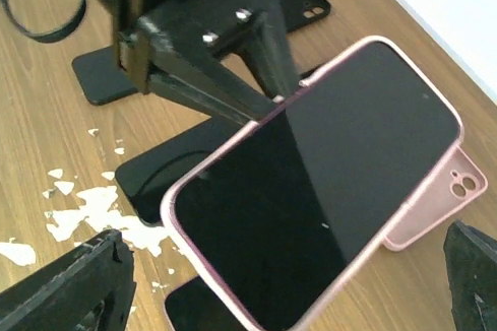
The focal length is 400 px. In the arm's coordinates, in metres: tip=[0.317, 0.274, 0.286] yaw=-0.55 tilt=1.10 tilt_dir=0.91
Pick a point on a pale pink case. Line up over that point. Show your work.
Pale pink case: at (235, 306)
Where the gripper would land: (255, 301)
Error right in the picture ≈ -0.008 m
Error up in the picture ≈ -0.002 m
Picture right, in the arm's axes = (cos(yaw), sin(yaw)) = (cos(-0.55), sin(-0.55)) = (0.853, -0.523)
Picture up, in the arm's axes = (-sin(yaw), cos(yaw)) = (0.523, 0.853)
Move = error right × picture right + error up × picture up = -0.008 × (0.853, -0.523) + (-0.002) × (0.523, 0.853) = (-0.008, 0.002) m
Target = tip + move = (0.317, 0.274) + (-0.008, 0.002) = (0.309, 0.276) m
Length of the move = √((-0.008)² + 0.002²) = 0.008 m
Lined up to begin with (within 0.02 m)? 0.008 < 0.02, so yes
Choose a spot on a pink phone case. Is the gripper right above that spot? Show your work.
Pink phone case: at (455, 186)
Where the gripper would land: (255, 301)
Error right in the picture ≈ 0.242 m
Error up in the picture ≈ 0.160 m
Picture right, in the arm's axes = (cos(yaw), sin(yaw)) = (cos(-0.55), sin(-0.55)) = (0.853, -0.523)
Picture up, in the arm's axes = (-sin(yaw), cos(yaw)) = (0.523, 0.853)
Move = error right × picture right + error up × picture up = 0.242 × (0.853, -0.523) + 0.160 × (0.523, 0.853) = (0.290, 0.010) m
Target = tip + move = (0.317, 0.274) + (0.290, 0.010) = (0.607, 0.284) m
Length of the move = √(0.290² + 0.010²) = 0.290 m
Lined up (within 0.02 m)? 0.290 ≥ 0.02, so no
